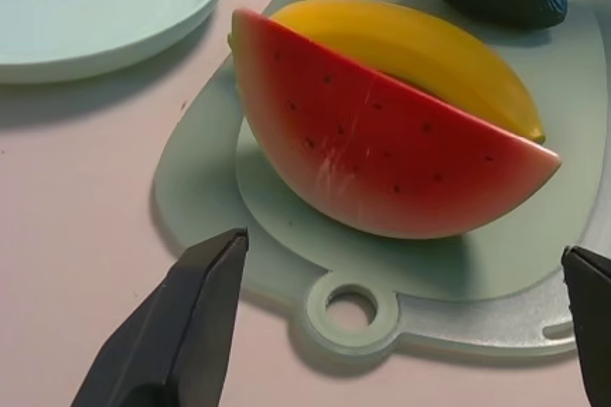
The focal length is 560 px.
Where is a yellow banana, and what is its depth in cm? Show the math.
Pixel: (398, 41)
Opposite edges: (311, 0), (533, 102)
Size in pixels = sqrt((533 - 311)^2 + (102 - 0)^2) = 244 px
True size ≈ 12.0 cm
Depth = focal length * true size / size in pixels = 560 * 12.0 / 244 = 27.5 cm
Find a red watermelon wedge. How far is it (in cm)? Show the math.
Pixel: (382, 156)
Opposite edges: (240, 90), (504, 213)
Size in pixels = sqrt((504 - 240)^2 + (213 - 90)^2) = 291 px
True size ≈ 10.4 cm
Depth = focal length * true size / size in pixels = 560 * 10.4 / 291 = 20.0 cm
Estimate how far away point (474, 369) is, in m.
0.188
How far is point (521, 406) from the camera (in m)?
0.182
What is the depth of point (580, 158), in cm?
25.4
